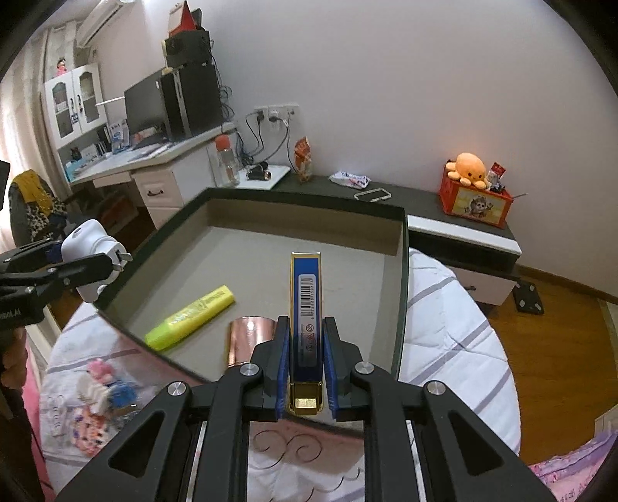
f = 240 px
Query: Point column 179, row 182 and point column 276, row 429: which one is nearer to the camera? Reply in plain English.
Result: Point column 276, row 429 is closer.
Query: Hey, which is nearer the camera, point column 428, row 194 or point column 156, row 172? Reply in plain English.
Result: Point column 156, row 172 is closest.
Query: Which of these is closer to the viewer: point column 418, row 241 or point column 231, row 138? Reply in plain English.
Result: Going with point column 418, row 241.
Query: Depth to point column 118, row 147, please. No need to be exact. Reply in plain English.
Result: 135 cm from the camera.
Query: Let me check the distance from point column 231, row 138 to point column 428, row 194. No need to be exact. Reply in plain English.
Result: roughly 107 cm
Query: If you measured straight from point column 179, row 182 to point column 118, row 147 with a ruler, what would you get? No need to be exact. Reply in plain English.
Result: Looks like 130 cm.
